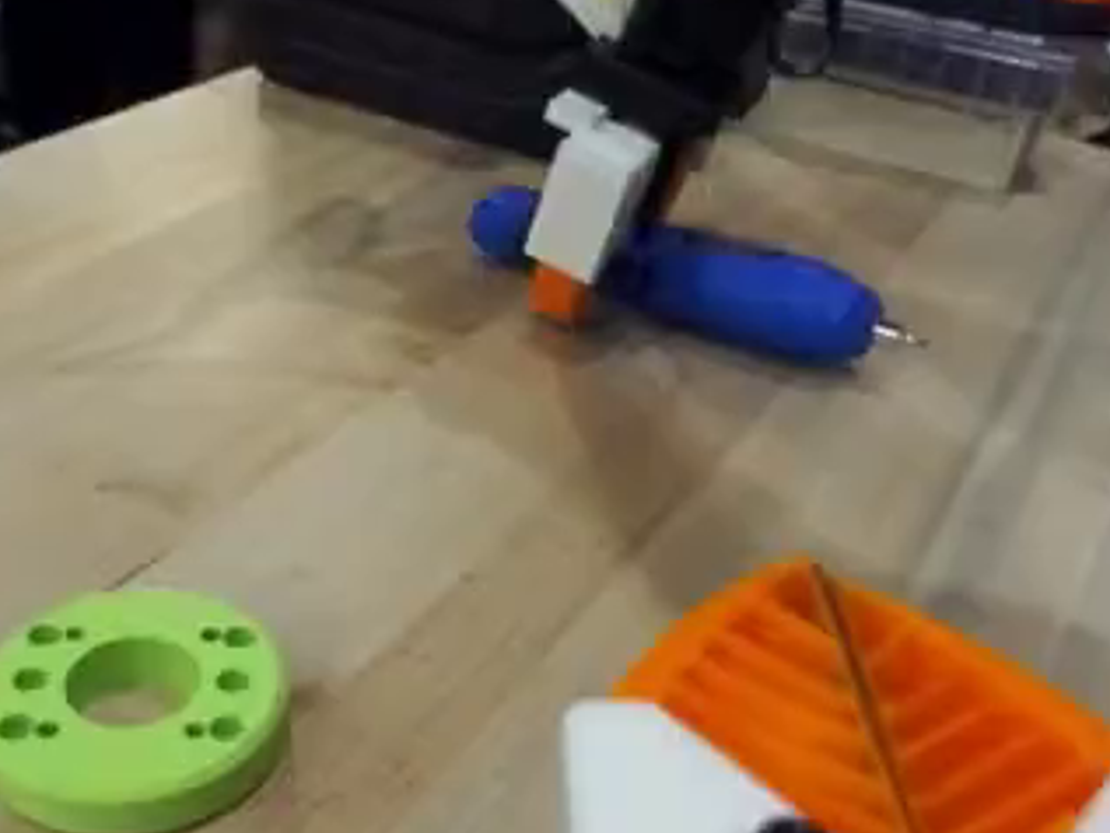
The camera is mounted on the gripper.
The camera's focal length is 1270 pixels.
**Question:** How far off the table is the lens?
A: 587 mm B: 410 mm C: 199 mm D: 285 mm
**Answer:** D

